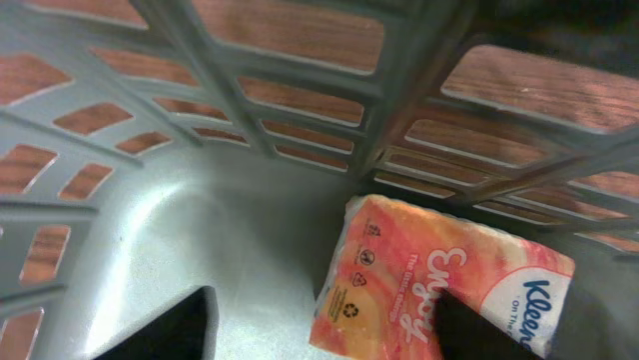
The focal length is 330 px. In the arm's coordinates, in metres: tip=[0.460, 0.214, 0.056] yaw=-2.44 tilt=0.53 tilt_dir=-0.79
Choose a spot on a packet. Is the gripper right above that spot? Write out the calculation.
Packet: at (411, 251)
Spot straight below the gripper: (320, 282)
Error right in the picture ≈ 0.030 m
Error up in the picture ≈ 0.012 m
Picture right, in the arm's axes = (cos(yaw), sin(yaw)) = (cos(-2.44), sin(-2.44)) = (-0.764, -0.645)
Picture up, in the arm's axes = (-sin(yaw), cos(yaw)) = (0.645, -0.764)
Move = error right · picture right + error up · picture up = 0.030 · (-0.764, -0.645) + 0.012 · (0.645, -0.764) = (-0.015, -0.029) m
Target = tip + move = (0.460, 0.214) + (-0.015, -0.029) = (0.445, 0.185) m
Length of the move = √((-0.015)² + (-0.029)²) = 0.033 m
Lined up (within 0.02 m)? 0.033 ≥ 0.02, so no
